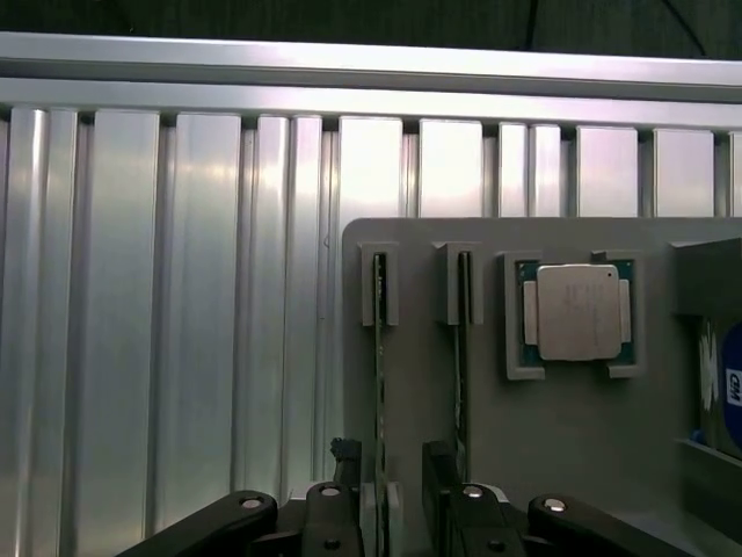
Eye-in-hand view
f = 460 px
Prompt: Toward the blue label: must the square silver processor shift left or right in the frame? Return JSON.
Response: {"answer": "right"}

Prompt: The gripper's maximum opening is 100 mm. Is the square silver processor too wide to go between the fingers? Return JSON.
Response: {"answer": false}

